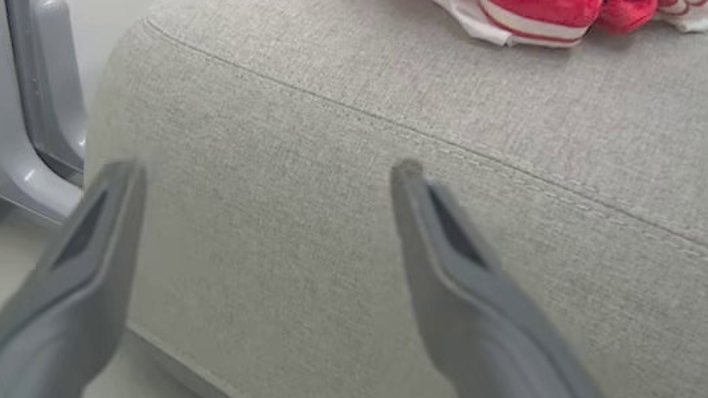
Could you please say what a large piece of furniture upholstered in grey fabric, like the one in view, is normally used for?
It is normally used for sitting on.
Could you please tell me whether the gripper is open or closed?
The gripper is open.
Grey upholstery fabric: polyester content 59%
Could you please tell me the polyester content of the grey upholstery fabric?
The polyester content of the grey upholstery fabric is 59%.
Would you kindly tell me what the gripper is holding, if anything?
Nothing at all
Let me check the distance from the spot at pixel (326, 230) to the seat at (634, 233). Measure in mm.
135
